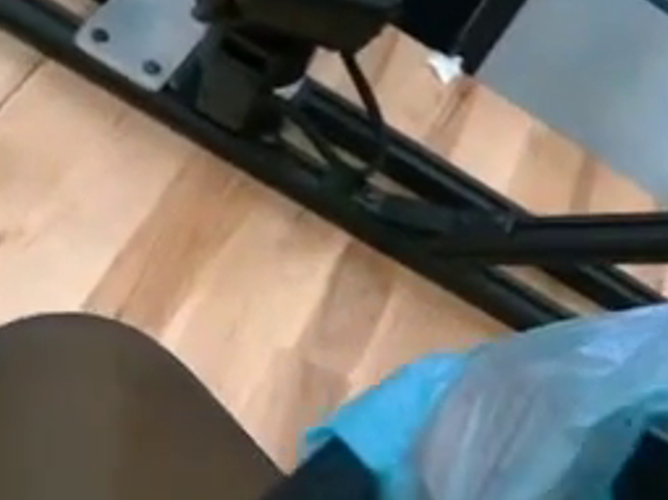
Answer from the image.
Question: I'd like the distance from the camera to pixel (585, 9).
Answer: 223.8 cm

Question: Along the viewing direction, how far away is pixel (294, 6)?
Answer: 38.5 cm

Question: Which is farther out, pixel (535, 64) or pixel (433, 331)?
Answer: pixel (535, 64)

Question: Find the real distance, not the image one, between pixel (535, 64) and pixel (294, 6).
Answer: 174.3 cm

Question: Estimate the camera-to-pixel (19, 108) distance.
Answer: 46.2 cm

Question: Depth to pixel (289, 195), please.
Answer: 49.3 cm

